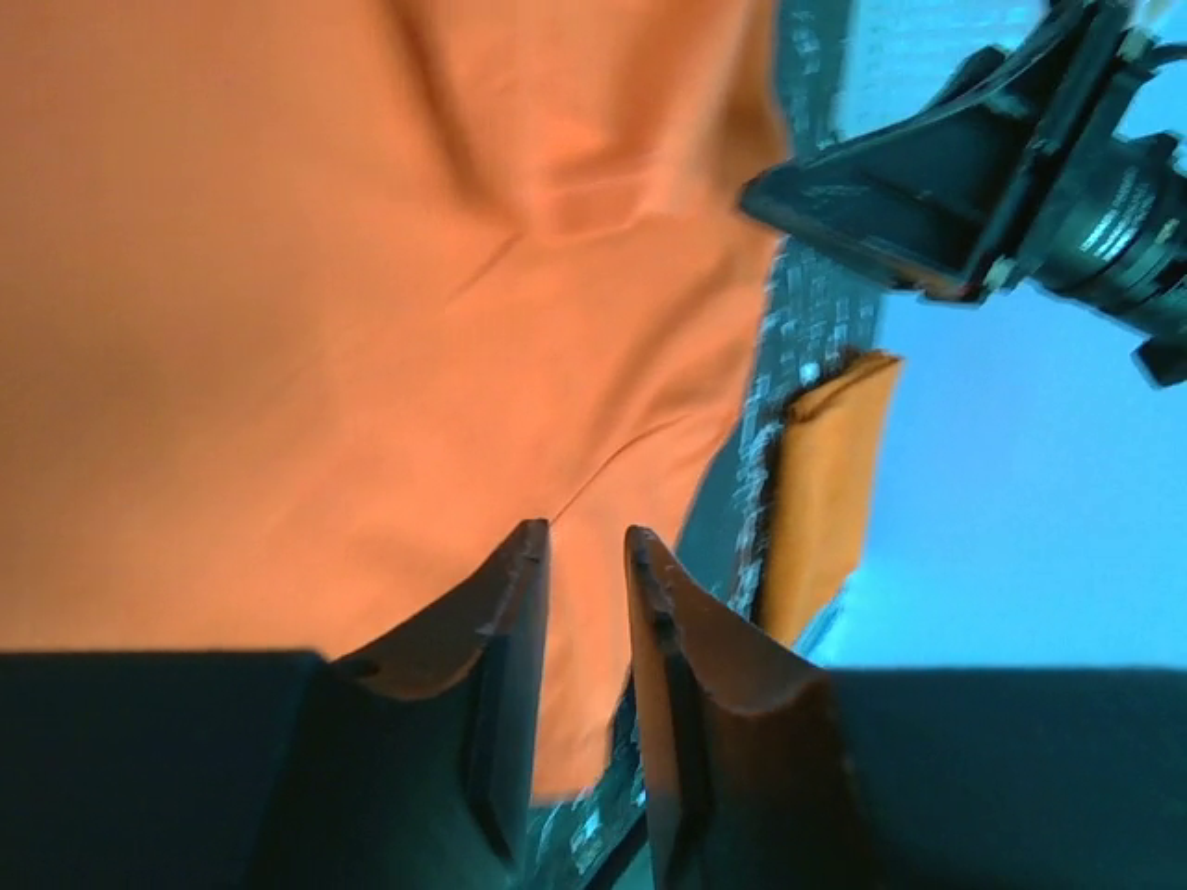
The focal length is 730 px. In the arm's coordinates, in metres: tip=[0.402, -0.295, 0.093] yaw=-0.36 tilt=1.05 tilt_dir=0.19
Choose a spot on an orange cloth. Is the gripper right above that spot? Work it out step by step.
Orange cloth: at (377, 282)
Spot straight below the gripper: (348, 461)
Offset right in the picture ≈ 0.014 m
Offset up in the picture ≈ 0.044 m
Picture right, in the arm's axes = (cos(yaw), sin(yaw)) = (cos(-0.36), sin(-0.36)) = (0.936, -0.352)
Picture up, in the arm's axes = (-sin(yaw), cos(yaw)) = (0.352, 0.936)
Move = offset right * picture right + offset up * picture up = 0.014 * (0.936, -0.352) + 0.044 * (0.352, 0.936) = (0.029, 0.036) m
New position = tip + move = (0.402, -0.295) + (0.029, 0.036) = (0.431, -0.259) m
Length of the move = sqrt(0.029^2 + 0.036^2) = 0.046 m
Lined up (within 0.02 m)? 0.046 >= 0.02, so no
